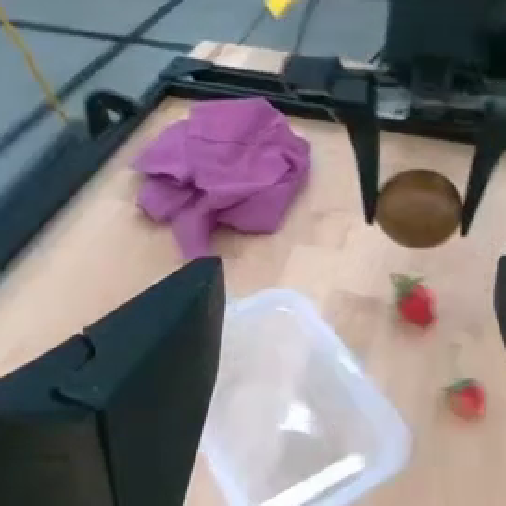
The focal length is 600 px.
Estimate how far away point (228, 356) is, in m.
0.490
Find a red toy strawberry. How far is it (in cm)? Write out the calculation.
Pixel: (414, 297)
Opposite edges: (410, 276), (418, 325)
Size in pixels = √((418 − 410)² + (325 − 276)²) = 50 px
Physical size ≈ 4.3 cm
Depth = focal length × physical size ÷ size in pixels = 600 × 4.3 ÷ 50 = 51.6 cm
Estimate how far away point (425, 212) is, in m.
0.337
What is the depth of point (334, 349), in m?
0.444
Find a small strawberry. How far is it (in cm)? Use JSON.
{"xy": [464, 392], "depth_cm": 46.2}
